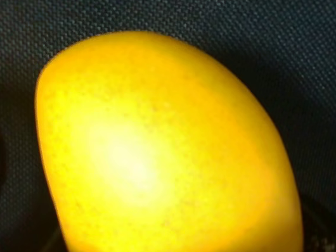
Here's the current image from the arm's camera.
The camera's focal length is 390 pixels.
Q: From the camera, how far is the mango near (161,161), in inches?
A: about 3.2 inches
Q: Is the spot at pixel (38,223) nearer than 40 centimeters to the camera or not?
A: yes
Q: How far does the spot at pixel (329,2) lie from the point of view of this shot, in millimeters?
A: about 150 millimeters
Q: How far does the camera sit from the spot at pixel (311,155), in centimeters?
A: about 16.9 centimeters
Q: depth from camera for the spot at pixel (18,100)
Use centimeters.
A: about 15.6 centimeters
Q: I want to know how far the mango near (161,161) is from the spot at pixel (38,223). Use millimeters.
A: about 113 millimeters
